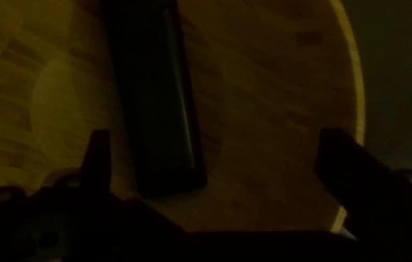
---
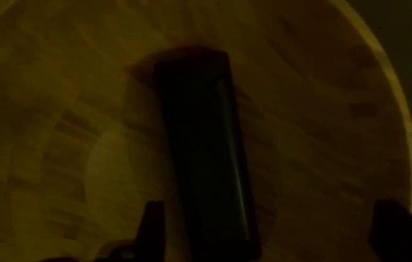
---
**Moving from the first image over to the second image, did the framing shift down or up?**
up

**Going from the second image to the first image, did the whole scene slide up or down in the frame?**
up

